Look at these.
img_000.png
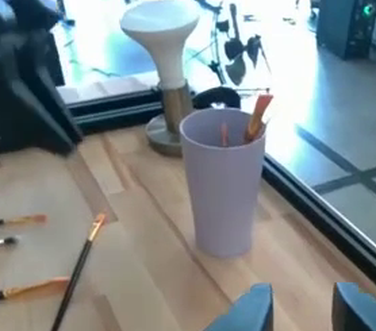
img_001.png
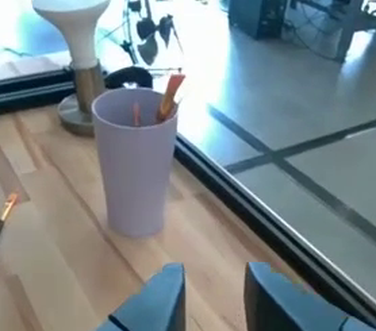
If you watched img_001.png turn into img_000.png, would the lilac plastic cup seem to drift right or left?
right
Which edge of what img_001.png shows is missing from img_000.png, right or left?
right
